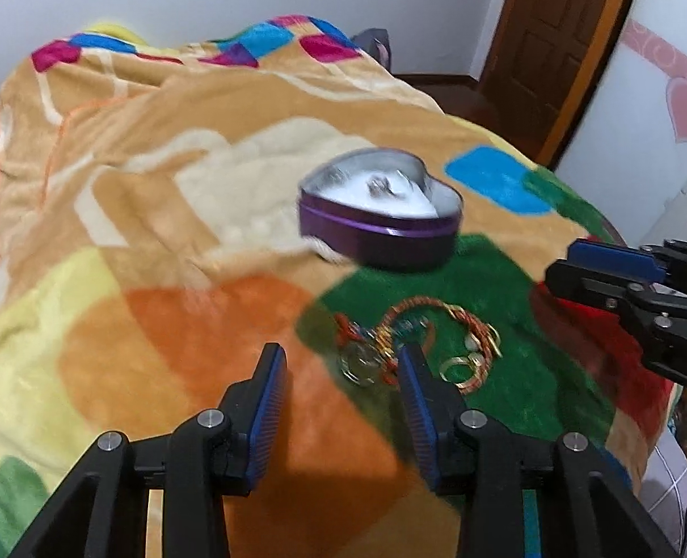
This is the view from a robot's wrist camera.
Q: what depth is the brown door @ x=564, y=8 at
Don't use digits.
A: One hundred nine centimetres
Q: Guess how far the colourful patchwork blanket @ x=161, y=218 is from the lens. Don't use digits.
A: Twenty-one centimetres
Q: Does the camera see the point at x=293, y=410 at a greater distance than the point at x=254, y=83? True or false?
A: False
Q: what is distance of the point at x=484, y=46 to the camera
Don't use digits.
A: One hundred sixty-seven centimetres
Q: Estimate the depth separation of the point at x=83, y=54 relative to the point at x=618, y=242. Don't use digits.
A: Eight centimetres
